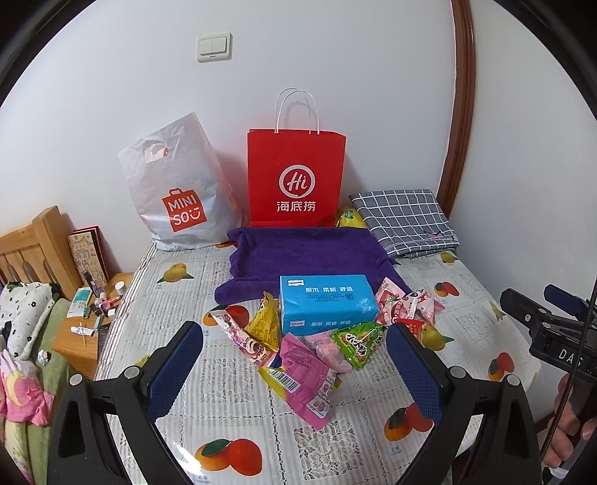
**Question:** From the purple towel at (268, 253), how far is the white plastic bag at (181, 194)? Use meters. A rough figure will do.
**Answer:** Somewhere around 0.24m.

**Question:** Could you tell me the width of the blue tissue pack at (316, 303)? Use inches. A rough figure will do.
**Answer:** Approximately 4in.

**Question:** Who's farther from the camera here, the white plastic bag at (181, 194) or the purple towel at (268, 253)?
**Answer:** Probably the purple towel.

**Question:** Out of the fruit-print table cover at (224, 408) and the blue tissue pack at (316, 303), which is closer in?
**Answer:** the fruit-print table cover

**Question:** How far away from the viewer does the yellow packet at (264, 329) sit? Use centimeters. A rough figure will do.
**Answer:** Around 33cm.

